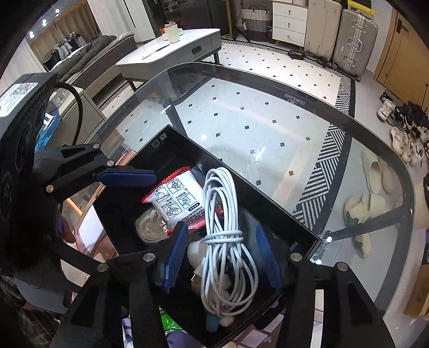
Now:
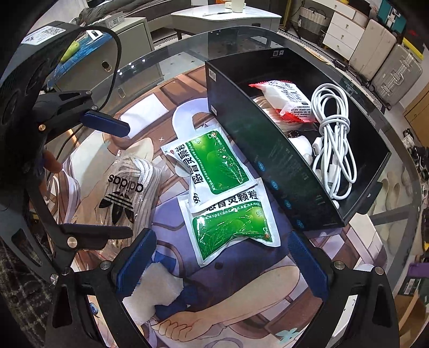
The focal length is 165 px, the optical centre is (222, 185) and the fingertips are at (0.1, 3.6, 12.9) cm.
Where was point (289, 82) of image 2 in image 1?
[182, 173]
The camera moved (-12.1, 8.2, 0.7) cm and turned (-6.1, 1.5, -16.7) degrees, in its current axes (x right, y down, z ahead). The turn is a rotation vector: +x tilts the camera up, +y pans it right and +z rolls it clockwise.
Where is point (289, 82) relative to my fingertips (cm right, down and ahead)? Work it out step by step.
Match in image 1: (182, 173)
Lens distortion: too large to triangulate
Depth by eye ≈ 15.6 cm
Right of the camera ≈ 8.0 cm
Down from the camera ≈ -12.2 cm
From the fingertips = (right, down, depth) - fingertips = (8.0, -12.2, 15.6) - (0.1, 3.6, 12.9) = (7.9, -15.8, 2.7) cm
Between the fingers? no
